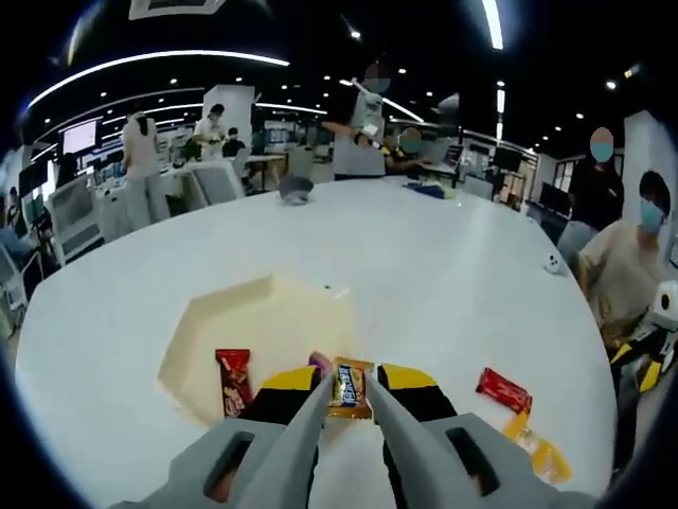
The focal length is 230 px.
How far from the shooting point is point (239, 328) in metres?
0.233

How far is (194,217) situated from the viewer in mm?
562

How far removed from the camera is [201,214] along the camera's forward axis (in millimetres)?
587

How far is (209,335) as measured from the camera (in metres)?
0.211

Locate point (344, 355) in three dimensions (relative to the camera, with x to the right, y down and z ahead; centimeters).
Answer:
(0.0, 9.5, 21.4)

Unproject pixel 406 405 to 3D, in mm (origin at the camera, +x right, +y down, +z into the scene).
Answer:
(21, 49, 63)

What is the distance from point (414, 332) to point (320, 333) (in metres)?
0.120

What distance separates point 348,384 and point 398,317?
0.202 meters

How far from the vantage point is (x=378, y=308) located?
0.307m

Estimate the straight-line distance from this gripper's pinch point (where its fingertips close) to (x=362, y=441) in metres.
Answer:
0.107

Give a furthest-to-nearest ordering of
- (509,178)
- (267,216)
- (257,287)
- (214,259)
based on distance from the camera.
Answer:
(509,178) → (267,216) → (214,259) → (257,287)

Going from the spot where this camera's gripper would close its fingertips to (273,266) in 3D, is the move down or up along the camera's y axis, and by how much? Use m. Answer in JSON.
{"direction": "up", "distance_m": 0.042}

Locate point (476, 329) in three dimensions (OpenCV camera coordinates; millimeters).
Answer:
(191, 98, 275)

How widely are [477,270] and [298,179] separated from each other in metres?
0.581

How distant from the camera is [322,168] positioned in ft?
15.537

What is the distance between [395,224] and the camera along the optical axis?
0.617 meters

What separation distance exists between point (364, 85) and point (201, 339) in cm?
145.9

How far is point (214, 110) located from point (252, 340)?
3.817 metres

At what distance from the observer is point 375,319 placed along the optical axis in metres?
0.286

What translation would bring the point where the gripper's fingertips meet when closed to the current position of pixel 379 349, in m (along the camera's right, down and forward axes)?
(0.043, 0.051, 0.119)

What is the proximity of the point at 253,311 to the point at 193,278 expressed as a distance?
157mm

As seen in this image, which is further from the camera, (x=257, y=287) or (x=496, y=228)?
(x=496, y=228)

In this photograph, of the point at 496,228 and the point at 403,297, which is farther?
the point at 496,228

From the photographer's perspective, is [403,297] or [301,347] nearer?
[301,347]

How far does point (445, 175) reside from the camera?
166.0 cm

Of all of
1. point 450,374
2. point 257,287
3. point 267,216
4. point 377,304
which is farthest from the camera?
point 267,216

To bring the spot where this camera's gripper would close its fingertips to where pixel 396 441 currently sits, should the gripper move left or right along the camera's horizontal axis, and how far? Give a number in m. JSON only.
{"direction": "right", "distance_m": 0.019}
